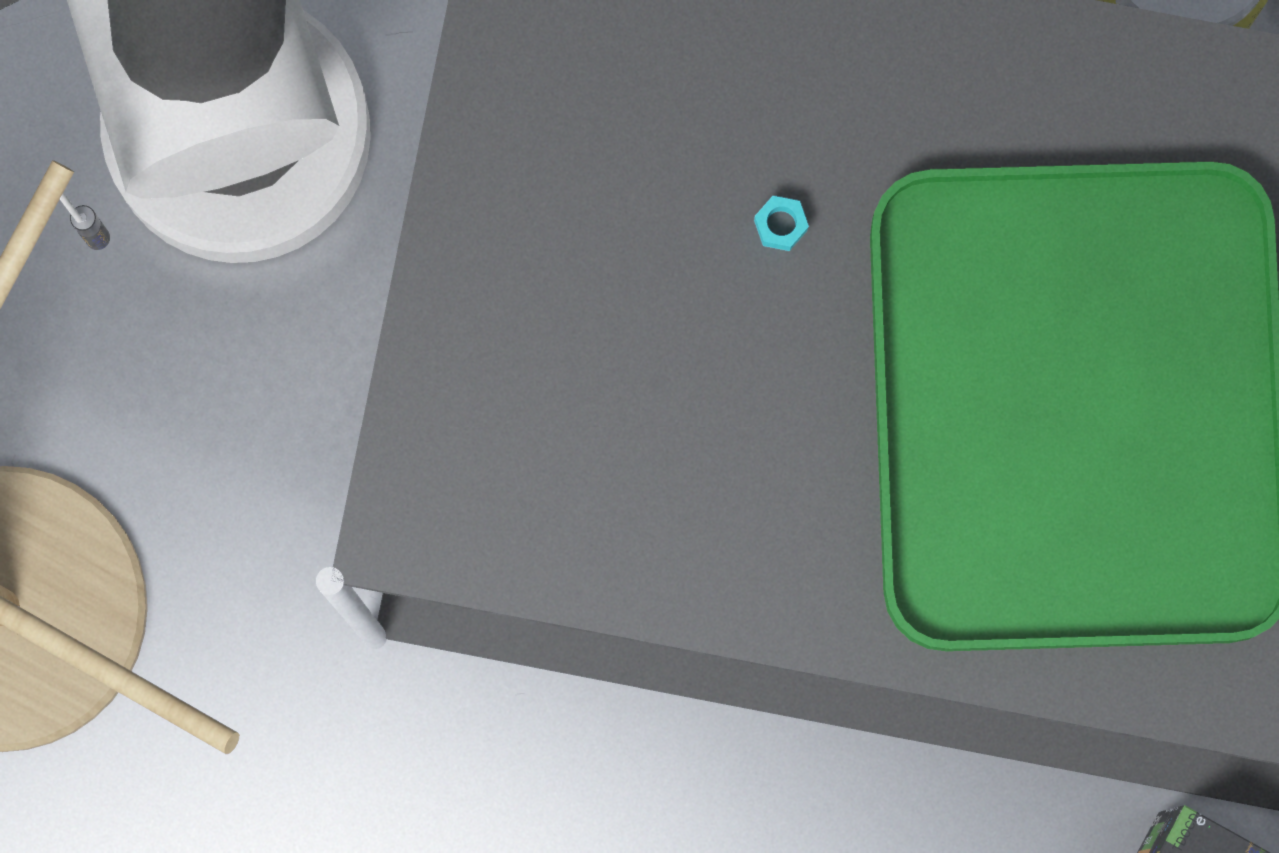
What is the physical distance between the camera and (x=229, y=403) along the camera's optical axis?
1.841 metres

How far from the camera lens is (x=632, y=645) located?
5.962 ft

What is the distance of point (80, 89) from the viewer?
6.109 ft

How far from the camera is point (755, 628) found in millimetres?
1548

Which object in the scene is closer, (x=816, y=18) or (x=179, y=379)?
(x=816, y=18)

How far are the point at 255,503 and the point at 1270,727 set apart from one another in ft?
1.749

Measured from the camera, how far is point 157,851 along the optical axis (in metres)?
1.812

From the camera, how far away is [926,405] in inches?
61.30

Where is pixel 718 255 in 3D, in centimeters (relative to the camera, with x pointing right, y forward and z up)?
(3.3, 156.8, 7.0)

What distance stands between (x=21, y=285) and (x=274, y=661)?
0.220 meters

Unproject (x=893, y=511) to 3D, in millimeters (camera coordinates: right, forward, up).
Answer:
(103, 1551, -35)

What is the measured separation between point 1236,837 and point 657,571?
0.340 metres

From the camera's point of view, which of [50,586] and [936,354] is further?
[50,586]

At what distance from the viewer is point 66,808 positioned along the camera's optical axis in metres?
1.815

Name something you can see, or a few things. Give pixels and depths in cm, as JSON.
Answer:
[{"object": "battery", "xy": [91, 228], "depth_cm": 155.0}, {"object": "nut", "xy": [785, 207], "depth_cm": 156.2}]

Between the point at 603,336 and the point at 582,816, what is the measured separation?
1.099 ft

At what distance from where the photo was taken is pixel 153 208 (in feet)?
5.966
